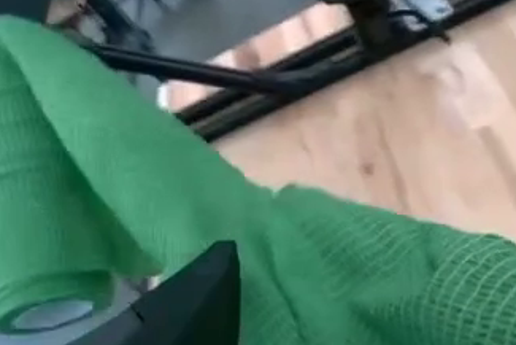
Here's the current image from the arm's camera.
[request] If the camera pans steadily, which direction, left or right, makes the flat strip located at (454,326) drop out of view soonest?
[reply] Left
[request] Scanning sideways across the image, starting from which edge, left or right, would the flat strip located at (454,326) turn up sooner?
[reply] Right
